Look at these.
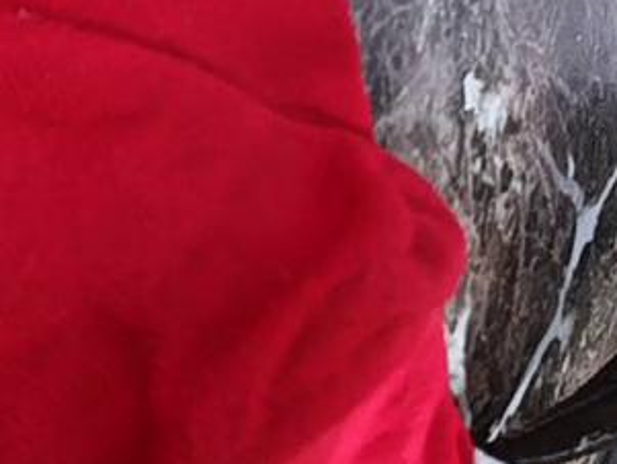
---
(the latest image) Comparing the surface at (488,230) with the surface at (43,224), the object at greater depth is the surface at (488,230).
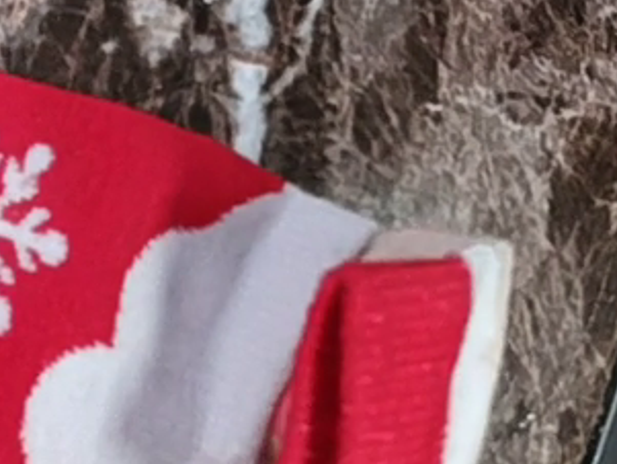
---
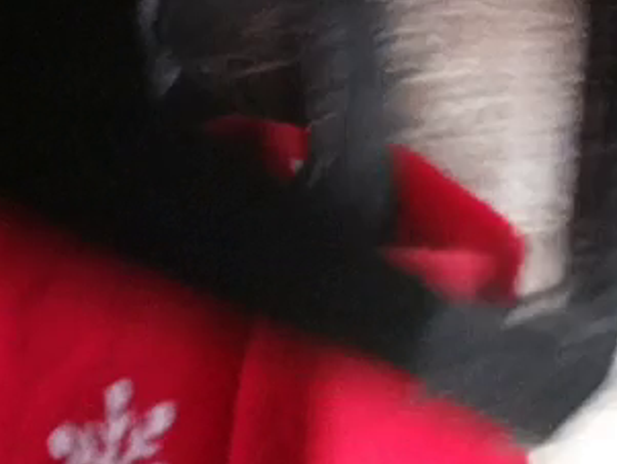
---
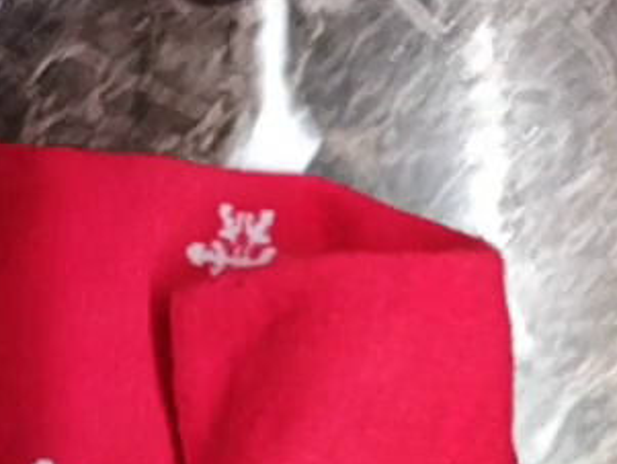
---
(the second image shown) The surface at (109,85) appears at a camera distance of 0.095 m.
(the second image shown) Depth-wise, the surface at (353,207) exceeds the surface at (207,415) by 0.023 m.
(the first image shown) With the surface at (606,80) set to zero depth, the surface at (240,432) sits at -0.100 m.
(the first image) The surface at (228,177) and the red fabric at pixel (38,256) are 0.022 m apart.
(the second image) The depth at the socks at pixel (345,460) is 0.073 m.
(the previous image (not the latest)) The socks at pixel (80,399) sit 0.109 m from the camera.
